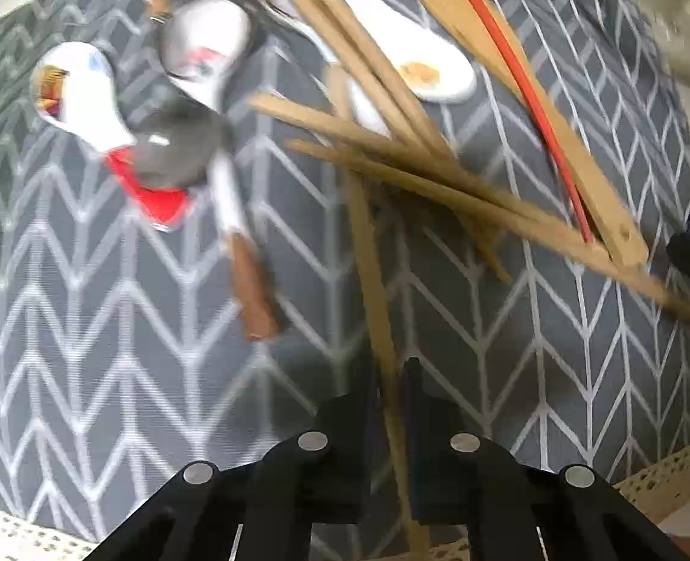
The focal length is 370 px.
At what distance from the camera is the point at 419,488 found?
68 millimetres

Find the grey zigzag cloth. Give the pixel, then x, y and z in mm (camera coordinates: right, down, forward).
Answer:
[89,325], at (-107, 19, 126)

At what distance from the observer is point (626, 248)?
0.14 m

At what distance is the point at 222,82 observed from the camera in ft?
0.50

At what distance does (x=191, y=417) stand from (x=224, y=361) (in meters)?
0.03

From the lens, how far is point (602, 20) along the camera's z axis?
6.86 inches

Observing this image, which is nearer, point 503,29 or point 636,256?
point 636,256

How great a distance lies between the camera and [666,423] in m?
0.14

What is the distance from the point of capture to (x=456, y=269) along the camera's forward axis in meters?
0.14

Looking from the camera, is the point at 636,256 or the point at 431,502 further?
the point at 636,256

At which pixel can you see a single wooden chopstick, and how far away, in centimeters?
(372, 253), 14.1 centimeters

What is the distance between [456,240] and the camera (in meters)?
0.15

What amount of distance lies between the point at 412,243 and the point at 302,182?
0.05m

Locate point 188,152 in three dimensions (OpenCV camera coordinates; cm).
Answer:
(-6.3, -4.9, 13.1)

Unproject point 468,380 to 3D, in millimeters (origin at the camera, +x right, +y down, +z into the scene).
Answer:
(48, 40, 136)

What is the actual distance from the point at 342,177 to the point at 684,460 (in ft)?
0.82

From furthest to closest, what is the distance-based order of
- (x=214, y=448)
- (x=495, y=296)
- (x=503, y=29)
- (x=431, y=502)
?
1. (x=503, y=29)
2. (x=495, y=296)
3. (x=214, y=448)
4. (x=431, y=502)

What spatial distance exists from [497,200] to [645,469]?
0.17 m

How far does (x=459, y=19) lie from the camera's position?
0.17 metres
